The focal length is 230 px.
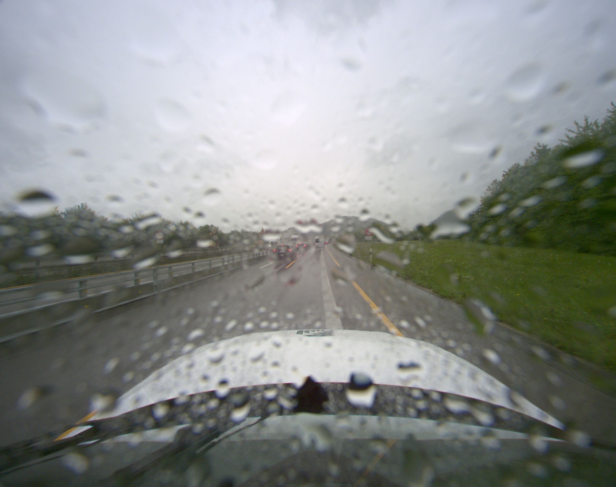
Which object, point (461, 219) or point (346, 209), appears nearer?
point (346, 209)

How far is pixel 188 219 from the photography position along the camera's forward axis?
21137 mm

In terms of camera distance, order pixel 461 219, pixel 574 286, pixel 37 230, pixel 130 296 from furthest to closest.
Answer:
pixel 461 219, pixel 37 230, pixel 574 286, pixel 130 296

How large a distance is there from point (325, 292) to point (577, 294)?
7264mm

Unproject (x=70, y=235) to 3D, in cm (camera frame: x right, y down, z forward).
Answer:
(-3566, -92, 3395)

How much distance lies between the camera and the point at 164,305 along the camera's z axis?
7.90 meters

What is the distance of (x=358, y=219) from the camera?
2050cm

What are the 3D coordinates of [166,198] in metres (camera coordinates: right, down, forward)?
(-12.77, -3.79, 20.14)

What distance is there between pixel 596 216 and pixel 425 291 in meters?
19.2

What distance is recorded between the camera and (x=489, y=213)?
36092 mm

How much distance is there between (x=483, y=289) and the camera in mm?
7175

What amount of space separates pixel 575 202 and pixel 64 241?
6011 centimetres

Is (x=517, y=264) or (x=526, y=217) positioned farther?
(x=526, y=217)

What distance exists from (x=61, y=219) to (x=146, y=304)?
43.3m

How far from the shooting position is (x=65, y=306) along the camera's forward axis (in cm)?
476

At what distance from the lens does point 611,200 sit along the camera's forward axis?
51.5ft

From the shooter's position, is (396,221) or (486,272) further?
(396,221)

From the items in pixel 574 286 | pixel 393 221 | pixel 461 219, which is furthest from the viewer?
pixel 461 219

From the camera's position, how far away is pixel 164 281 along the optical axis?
7.94 metres

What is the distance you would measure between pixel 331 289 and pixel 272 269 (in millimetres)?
12637

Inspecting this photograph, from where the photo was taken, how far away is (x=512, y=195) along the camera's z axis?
30276 millimetres

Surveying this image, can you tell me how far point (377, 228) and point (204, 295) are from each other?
15.0 m

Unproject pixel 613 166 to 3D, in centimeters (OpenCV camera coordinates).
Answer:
(2131, -528, 1633)
